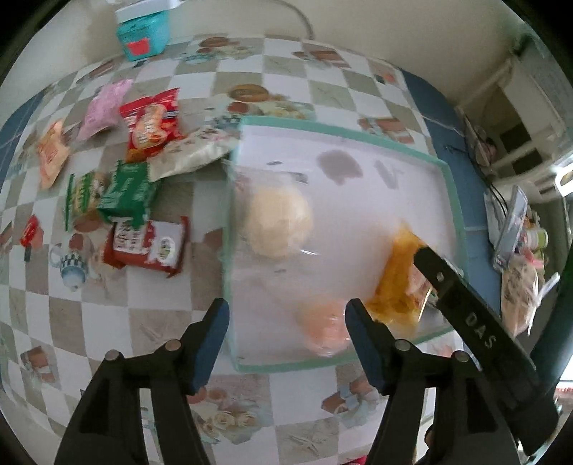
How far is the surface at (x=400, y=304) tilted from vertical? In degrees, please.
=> 38°
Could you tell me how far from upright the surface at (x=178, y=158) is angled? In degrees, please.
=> 69°
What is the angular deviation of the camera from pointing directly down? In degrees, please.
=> 18°
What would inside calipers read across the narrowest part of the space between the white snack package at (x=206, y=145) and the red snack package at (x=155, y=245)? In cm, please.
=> 3.0 centimeters
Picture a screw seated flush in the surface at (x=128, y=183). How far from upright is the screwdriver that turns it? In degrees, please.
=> 28°
